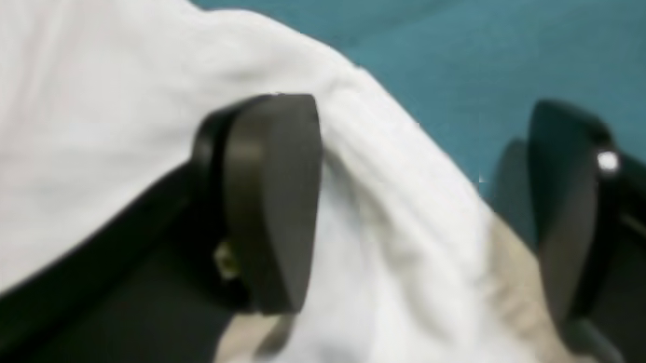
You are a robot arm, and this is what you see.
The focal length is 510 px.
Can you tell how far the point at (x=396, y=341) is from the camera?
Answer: 11.0 centimeters
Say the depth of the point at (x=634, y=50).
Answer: 10.3 centimeters
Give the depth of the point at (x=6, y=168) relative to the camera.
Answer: 16.0 centimeters
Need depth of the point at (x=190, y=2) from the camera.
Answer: 15.7 centimeters
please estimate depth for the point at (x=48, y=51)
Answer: 16.7 centimeters
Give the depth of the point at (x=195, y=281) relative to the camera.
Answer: 8.6 centimeters
